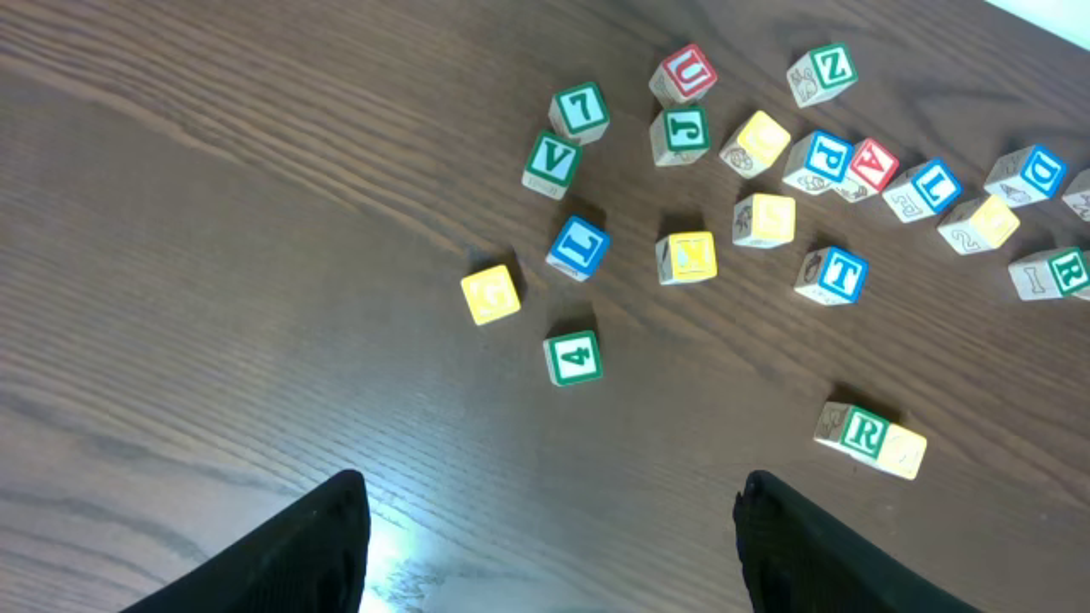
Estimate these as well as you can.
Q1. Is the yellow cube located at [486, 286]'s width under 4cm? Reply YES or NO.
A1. YES

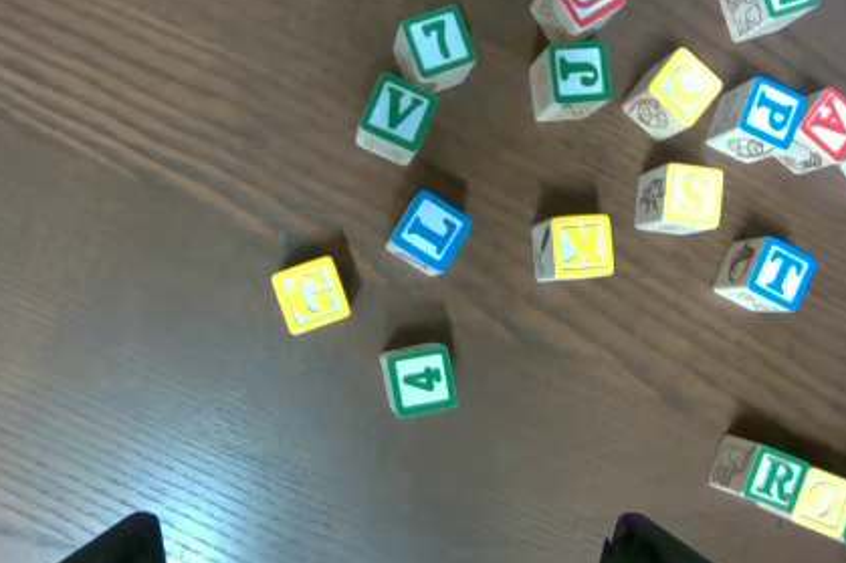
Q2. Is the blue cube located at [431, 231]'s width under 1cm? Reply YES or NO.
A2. NO

